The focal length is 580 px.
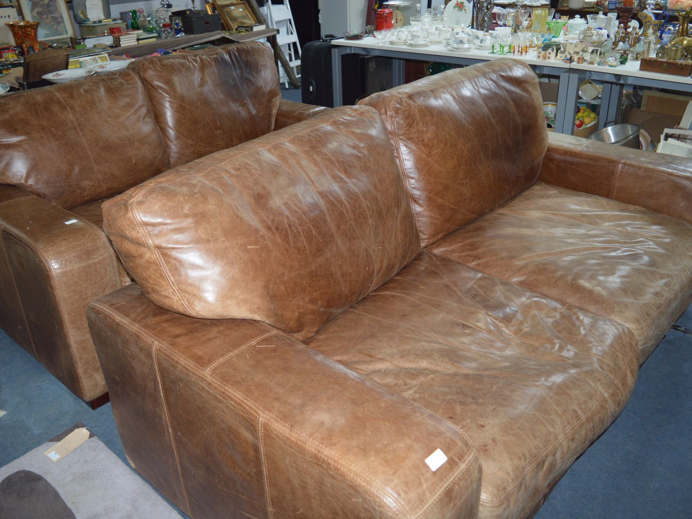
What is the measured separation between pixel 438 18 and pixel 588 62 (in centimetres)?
128

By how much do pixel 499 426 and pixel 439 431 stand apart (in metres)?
0.24

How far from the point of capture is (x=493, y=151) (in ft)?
6.26

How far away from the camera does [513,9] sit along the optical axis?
347 centimetres

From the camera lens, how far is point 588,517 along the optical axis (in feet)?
4.69

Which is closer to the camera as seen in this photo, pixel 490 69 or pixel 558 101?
pixel 490 69

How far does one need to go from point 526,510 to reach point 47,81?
298cm

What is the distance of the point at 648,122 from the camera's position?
3422 mm

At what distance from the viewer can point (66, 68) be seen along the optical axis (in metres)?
3.14

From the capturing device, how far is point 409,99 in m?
1.69

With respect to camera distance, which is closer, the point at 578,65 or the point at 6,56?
the point at 578,65

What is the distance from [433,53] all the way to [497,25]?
1.76 ft

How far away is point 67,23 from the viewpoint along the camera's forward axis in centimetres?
429

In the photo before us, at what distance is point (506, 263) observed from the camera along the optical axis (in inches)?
65.6

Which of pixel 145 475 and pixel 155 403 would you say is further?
pixel 145 475

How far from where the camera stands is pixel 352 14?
5.86 metres

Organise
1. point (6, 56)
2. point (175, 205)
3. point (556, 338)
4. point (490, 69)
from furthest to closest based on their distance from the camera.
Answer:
1. point (6, 56)
2. point (490, 69)
3. point (556, 338)
4. point (175, 205)

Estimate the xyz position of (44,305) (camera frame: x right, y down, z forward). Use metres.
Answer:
(-0.87, 0.13, 1.66)

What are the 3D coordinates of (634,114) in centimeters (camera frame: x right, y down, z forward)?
(173, -87, 351)

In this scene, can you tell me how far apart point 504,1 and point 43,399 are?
3.37m

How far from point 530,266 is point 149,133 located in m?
1.51

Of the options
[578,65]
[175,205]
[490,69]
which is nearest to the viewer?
[175,205]

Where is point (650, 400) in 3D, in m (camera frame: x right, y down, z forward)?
(0.93, 0.43, 1.80)
